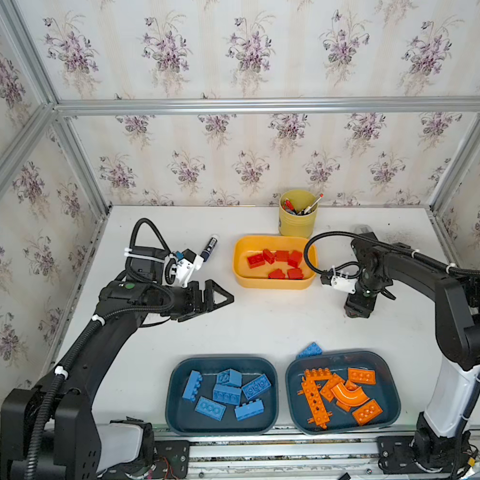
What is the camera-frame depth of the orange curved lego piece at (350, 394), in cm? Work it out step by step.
Actual span ~ 8.5 cm
Edges: (331, 389), (369, 399)
Apparent span = sqrt((369 - 331)**2 + (399 - 389)**2) = 39 px
Focal length ~ 350 px
Depth = focal length * actual span / apparent span = 350 * 8.5 / 39 = 76.3 cm
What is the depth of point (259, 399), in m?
0.796
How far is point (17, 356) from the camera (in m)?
0.827
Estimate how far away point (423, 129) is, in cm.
108.2
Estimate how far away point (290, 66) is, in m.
0.934
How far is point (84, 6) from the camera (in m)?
0.805
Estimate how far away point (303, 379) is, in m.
0.839
